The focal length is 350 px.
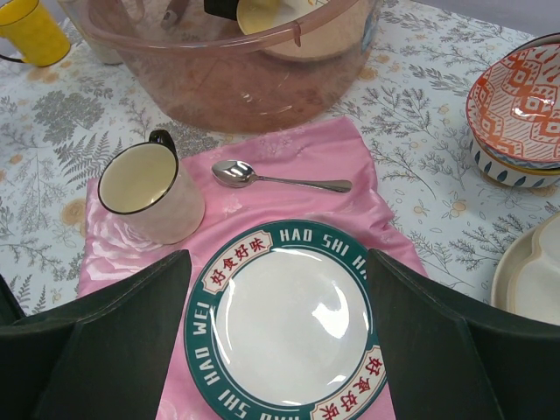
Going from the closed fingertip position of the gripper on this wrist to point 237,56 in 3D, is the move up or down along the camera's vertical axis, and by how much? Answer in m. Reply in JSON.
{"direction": "up", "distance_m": 0.168}

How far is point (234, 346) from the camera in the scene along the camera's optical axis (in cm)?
32.7

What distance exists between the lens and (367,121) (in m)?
0.443

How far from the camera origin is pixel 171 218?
35.7 cm

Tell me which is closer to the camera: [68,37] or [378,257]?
[378,257]

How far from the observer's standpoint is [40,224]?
0.455m

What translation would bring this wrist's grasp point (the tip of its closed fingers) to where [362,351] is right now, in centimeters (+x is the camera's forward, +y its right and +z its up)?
(15.4, 7.4, -10.3)

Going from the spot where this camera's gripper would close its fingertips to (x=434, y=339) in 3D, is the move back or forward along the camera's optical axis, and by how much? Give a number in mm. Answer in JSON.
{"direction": "back", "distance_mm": 67}

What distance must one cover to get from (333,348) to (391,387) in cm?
20.6

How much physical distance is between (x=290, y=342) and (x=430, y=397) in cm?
24.9

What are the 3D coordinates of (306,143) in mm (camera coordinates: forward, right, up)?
(417, 32, 85)

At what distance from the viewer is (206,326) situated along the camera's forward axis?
1.100ft

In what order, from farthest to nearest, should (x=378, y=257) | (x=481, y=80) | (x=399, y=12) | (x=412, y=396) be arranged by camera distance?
(x=399, y=12)
(x=481, y=80)
(x=378, y=257)
(x=412, y=396)

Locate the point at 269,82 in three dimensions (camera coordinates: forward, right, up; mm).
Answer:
(368, -11, 141)

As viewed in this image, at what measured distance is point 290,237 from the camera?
36.4 centimetres

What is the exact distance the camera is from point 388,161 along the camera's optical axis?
40.7 centimetres

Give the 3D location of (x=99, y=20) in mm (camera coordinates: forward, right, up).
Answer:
(394, -210, 224)

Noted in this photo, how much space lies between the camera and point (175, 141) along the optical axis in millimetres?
485

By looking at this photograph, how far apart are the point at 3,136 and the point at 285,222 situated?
1.706 feet

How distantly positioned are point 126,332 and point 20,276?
1.433 feet

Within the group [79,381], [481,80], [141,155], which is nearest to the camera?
[79,381]

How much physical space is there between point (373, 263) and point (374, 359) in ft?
0.632

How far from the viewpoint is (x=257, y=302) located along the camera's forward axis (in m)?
0.344

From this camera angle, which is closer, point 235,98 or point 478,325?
point 478,325

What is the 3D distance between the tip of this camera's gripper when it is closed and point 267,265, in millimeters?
215

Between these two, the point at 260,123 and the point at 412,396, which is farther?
the point at 260,123

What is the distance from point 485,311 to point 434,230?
29.8 cm
